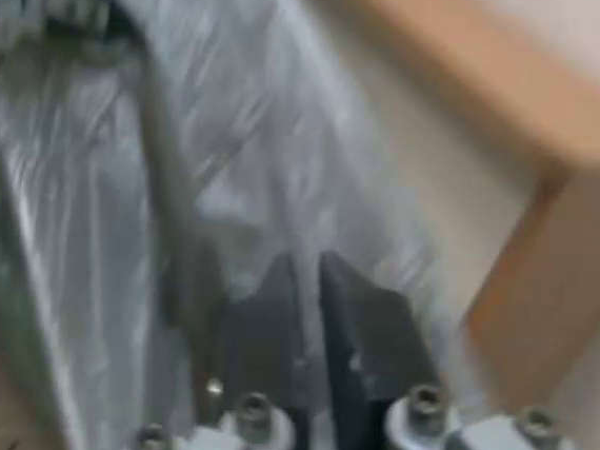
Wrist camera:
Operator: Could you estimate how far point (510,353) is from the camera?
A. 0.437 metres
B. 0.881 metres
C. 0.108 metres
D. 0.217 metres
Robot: A
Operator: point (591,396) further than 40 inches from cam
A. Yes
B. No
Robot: B
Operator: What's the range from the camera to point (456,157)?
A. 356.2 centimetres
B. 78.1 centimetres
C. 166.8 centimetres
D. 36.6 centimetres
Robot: D
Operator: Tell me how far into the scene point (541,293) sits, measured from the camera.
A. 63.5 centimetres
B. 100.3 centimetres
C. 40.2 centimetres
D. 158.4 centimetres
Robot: C
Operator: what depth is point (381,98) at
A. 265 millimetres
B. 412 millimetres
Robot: B
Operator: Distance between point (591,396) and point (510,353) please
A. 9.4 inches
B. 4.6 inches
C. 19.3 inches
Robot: A
